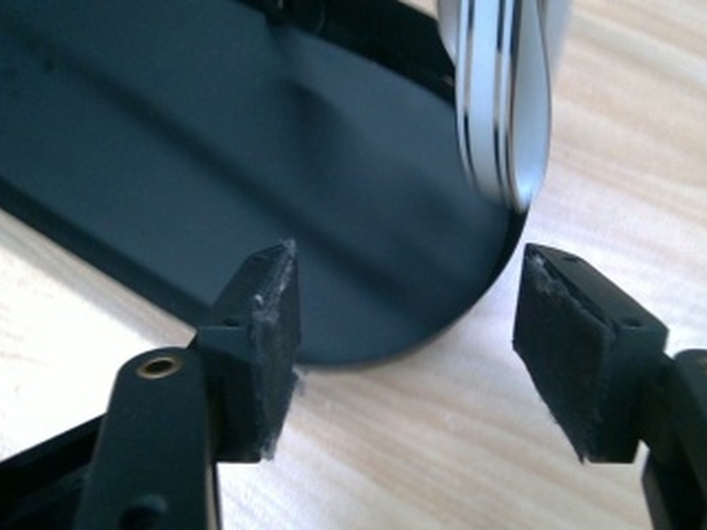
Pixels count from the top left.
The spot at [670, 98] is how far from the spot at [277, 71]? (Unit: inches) About 7.2 inches.
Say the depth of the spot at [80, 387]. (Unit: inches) Close to 7.5 inches.
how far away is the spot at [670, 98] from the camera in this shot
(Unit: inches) The depth is 8.4 inches.
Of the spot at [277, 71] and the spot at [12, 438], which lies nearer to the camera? Going with the spot at [12, 438].
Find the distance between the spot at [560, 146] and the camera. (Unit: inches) It's about 8.2 inches away.
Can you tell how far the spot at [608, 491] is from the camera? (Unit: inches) Looks like 6.6 inches.
